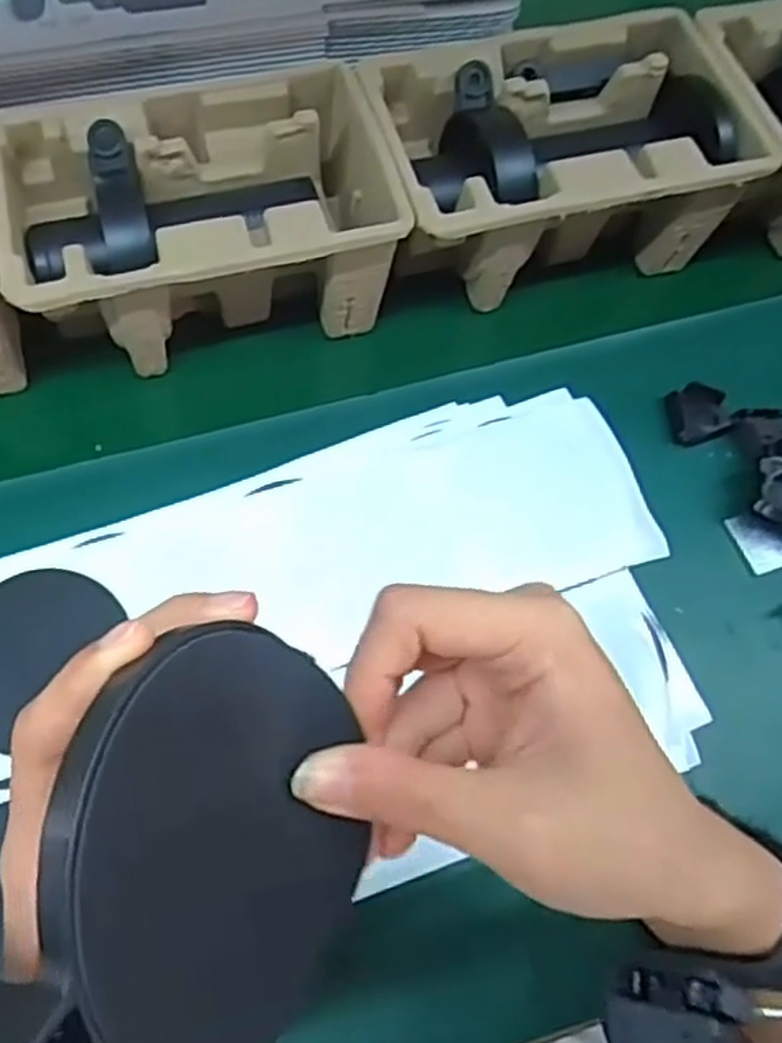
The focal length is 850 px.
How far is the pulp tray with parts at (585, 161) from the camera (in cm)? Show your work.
Endpoints: (404, 241), (780, 166)
True size ≈ 24.9 cm
Apparent size = √((780 - 404)² + (241 - 166)²) = 383 px
Depth = focal length · true size / apparent size = 850 · 24.9 / 383 = 55.3 cm
